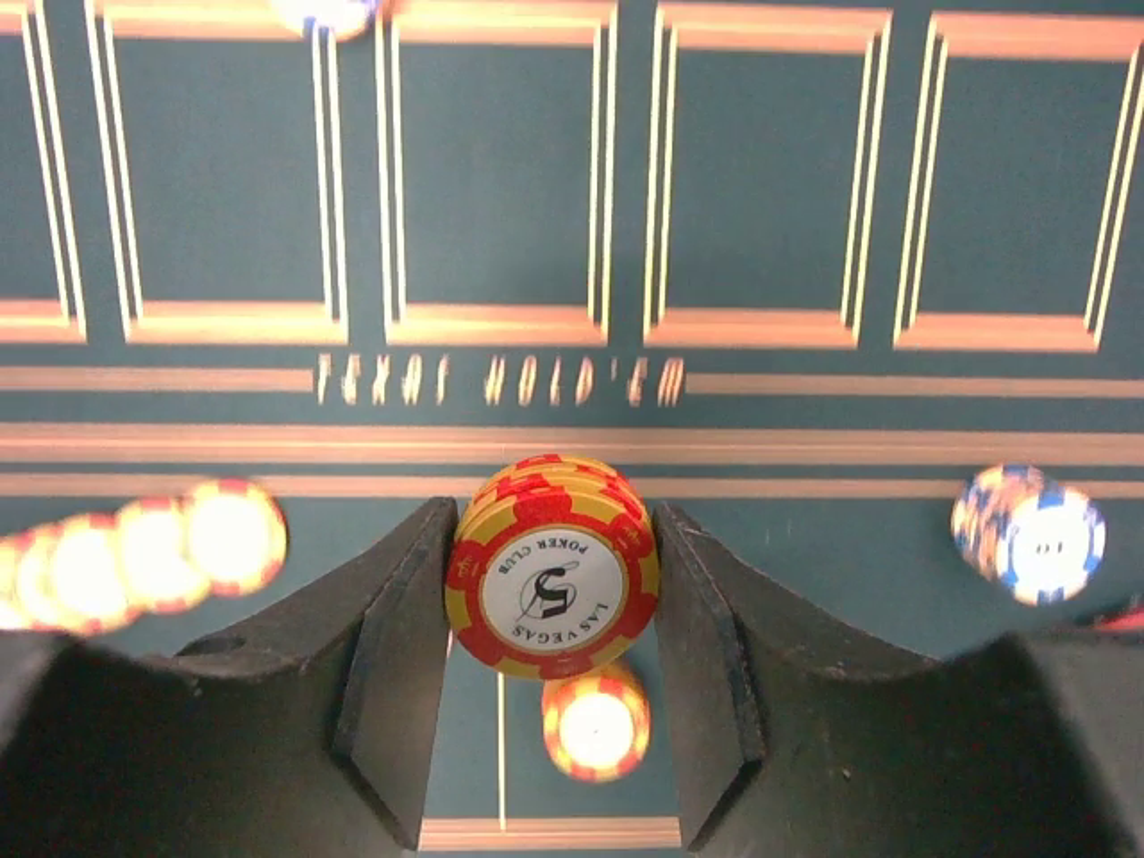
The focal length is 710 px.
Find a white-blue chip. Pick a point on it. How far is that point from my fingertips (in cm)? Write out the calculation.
Where the fingertips would meet: at (554, 515), depth ≈ 14.9 cm
White-blue chip: at (1050, 544), depth ≈ 25.0 cm
Forward = object depth - fingertip depth = 25.0 - 14.9 = 10.1 cm
Right of the fingertips ≈ 17.6 cm
Down from the fingertips ≈ 2.3 cm
Distance = √(forward² + right² + down²) = √(10.1² + 17.6² + 2.3²) = 20.4 cm
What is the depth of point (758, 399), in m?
0.258
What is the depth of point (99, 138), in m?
0.232
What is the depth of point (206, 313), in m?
0.245
